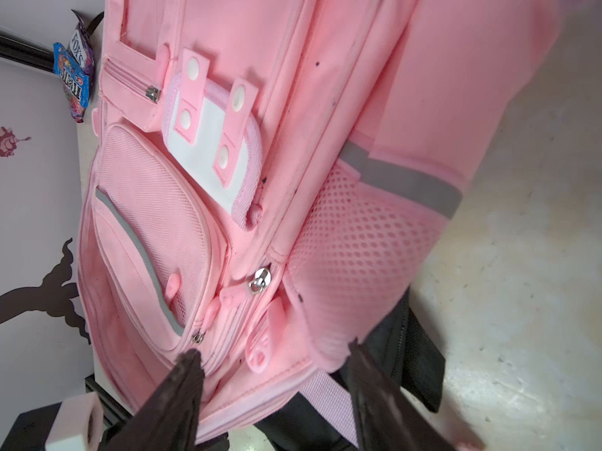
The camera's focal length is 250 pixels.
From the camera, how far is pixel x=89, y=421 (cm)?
Relative to the camera, pixel x=89, y=421 sits at a depth of 16.6 cm.
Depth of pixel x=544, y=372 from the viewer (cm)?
The camera sees pixel x=544, y=372 at a depth of 15.5 cm.
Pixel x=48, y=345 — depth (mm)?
The camera is separated from pixel x=48, y=345 by 522 mm.
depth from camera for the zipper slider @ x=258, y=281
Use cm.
Seen from the camera, the zipper slider @ x=258, y=281 lies at a depth of 15.0 cm.
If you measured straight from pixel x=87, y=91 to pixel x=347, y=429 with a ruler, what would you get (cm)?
The estimated distance from pixel x=347, y=429 to pixel x=87, y=91 is 66.6 cm.
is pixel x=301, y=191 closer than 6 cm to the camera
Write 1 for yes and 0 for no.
0
